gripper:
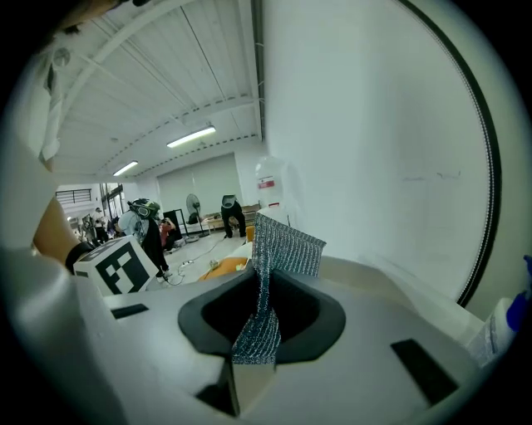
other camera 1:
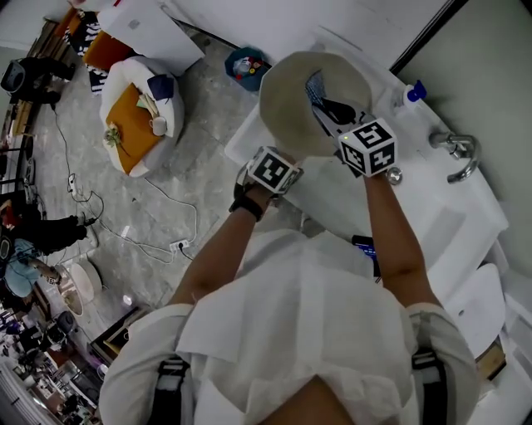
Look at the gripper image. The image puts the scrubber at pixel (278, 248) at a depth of 0.11 metres.
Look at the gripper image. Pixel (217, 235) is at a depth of 3.56 metres.
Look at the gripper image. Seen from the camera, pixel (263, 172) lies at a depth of 1.18 metres.
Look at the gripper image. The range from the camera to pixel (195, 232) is 3.97 metres.
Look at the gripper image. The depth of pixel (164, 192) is 4.04 metres.
